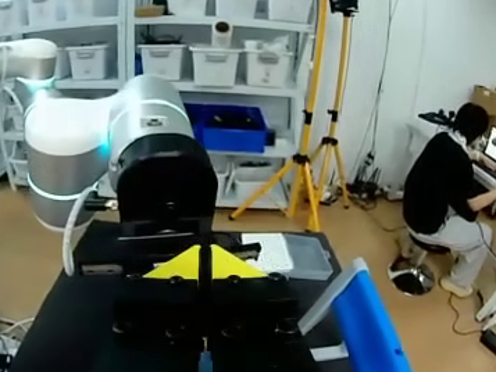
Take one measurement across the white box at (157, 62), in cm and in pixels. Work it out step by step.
True span ≈ 24.8 cm
Edge pixels: (142, 62), (181, 62)
Span in pixels = 181 - 142 = 39 px
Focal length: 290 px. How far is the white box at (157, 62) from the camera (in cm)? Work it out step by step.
Depth = focal length * true span / span in pixels = 290 * 24.8 / 39 = 184.4 cm
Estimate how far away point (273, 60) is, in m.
1.68
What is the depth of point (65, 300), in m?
0.52
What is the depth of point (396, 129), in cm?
232.4
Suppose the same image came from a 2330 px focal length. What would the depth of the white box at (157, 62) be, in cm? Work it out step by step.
Depth = focal length * true span / span in pixels = 2330 * 24.8 / 39 = 1481.6 cm
